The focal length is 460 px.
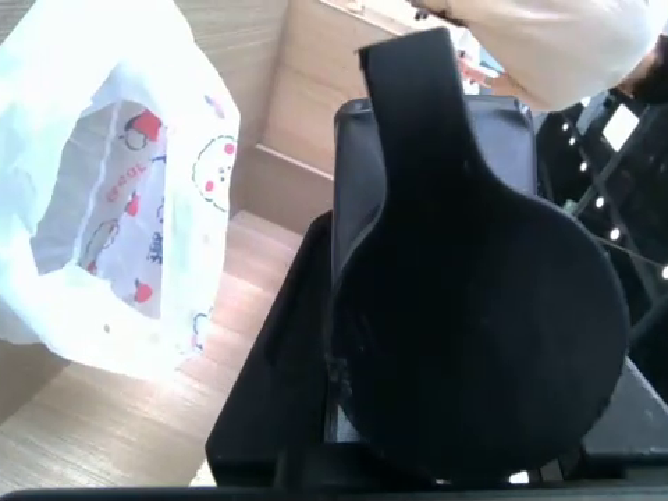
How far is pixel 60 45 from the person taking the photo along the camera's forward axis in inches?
12.60

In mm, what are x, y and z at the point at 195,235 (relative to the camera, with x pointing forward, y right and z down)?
(472, -138, -15)

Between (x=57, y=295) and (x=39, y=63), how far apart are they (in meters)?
0.192

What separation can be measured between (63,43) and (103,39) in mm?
25

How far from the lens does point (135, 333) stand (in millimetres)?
475

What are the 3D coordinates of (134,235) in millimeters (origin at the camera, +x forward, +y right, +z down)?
(505, -212, -16)

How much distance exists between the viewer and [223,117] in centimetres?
44.3

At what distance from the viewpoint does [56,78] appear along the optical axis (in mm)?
312

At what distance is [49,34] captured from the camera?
324 millimetres

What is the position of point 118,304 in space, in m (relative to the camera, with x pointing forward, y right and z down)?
(0.492, -0.222, 0.056)

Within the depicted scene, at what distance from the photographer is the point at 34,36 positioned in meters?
0.324

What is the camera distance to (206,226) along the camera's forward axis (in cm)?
47.1

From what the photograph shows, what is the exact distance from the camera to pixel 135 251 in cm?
50.5

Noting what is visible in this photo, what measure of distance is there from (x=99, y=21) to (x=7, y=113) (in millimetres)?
87

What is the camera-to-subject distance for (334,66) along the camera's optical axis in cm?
76.2

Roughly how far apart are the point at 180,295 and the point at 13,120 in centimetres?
21.9
